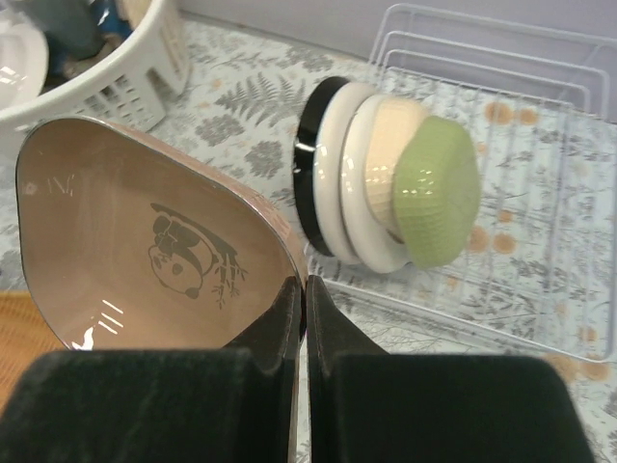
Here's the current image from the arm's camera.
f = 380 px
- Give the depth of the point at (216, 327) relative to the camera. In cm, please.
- 20 cm
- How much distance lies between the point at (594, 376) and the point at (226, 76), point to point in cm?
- 66 cm
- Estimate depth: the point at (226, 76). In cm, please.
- 61 cm
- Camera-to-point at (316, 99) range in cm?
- 37 cm
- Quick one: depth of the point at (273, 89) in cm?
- 60 cm
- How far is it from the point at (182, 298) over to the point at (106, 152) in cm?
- 8 cm
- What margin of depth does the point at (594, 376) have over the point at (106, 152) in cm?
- 27 cm
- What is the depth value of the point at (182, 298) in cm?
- 21 cm
